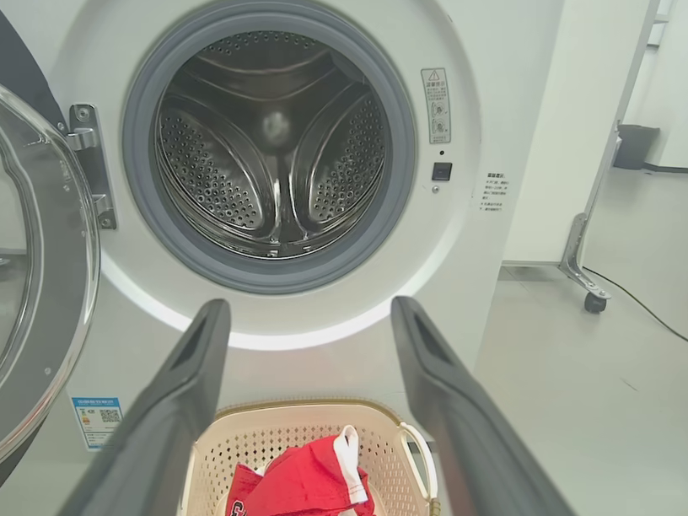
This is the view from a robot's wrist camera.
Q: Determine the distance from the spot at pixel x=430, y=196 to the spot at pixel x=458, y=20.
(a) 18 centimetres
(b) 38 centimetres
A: a
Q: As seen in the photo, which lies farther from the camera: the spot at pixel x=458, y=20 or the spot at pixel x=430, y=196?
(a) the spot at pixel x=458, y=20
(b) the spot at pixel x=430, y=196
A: b
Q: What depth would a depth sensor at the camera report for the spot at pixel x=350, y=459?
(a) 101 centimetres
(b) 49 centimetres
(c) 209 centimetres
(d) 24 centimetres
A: b
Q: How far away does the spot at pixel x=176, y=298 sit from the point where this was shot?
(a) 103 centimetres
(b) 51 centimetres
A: b
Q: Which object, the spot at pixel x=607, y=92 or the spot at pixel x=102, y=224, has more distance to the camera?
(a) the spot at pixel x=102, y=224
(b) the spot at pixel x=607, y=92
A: b
